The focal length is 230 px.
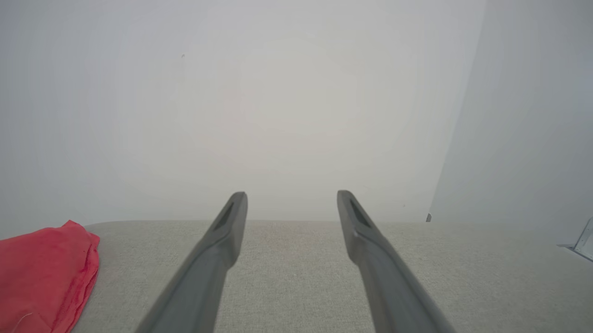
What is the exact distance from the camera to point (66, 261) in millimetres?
280

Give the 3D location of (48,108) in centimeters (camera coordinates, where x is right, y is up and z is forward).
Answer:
(-60.0, 16.7, 51.6)

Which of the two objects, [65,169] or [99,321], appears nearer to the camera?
[99,321]

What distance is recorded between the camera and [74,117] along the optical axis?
1.744 feet

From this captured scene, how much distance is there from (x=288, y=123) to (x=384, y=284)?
57.5 centimetres

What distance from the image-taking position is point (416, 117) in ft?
2.165

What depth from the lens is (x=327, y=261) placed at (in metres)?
0.364

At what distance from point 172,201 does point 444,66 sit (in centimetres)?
85.3

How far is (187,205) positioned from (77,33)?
0.475 meters

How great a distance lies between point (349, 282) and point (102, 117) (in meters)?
0.665

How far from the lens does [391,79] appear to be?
613 mm

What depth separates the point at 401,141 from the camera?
0.677m

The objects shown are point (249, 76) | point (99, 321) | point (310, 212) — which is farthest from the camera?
point (310, 212)

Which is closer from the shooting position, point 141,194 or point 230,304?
point 230,304

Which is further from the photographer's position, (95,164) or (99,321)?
(95,164)

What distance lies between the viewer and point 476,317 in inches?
10.97

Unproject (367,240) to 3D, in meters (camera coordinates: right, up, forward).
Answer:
(0.024, -0.022, 0.077)

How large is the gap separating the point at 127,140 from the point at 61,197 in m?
0.255

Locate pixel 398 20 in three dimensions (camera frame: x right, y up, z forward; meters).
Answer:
(0.263, 0.403, 0.567)

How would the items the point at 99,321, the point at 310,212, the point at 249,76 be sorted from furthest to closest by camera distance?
the point at 310,212, the point at 249,76, the point at 99,321

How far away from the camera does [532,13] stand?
61.3 cm

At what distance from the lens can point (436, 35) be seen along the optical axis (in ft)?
1.944
